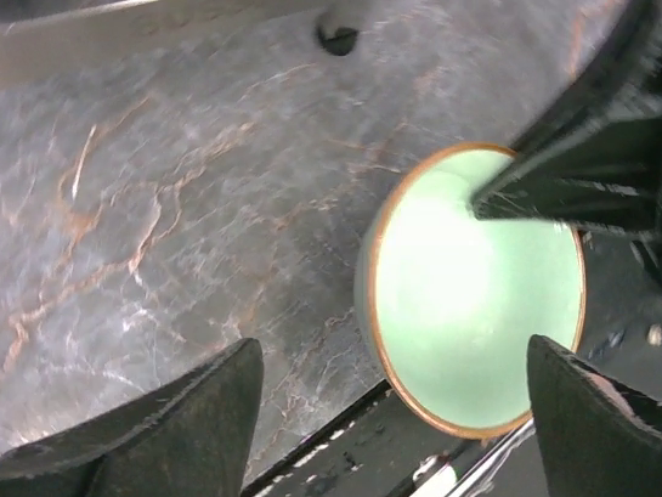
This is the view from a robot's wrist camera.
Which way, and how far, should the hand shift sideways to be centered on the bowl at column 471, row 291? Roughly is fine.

right by 38 mm

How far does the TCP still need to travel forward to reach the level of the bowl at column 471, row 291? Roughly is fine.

approx. 80 mm

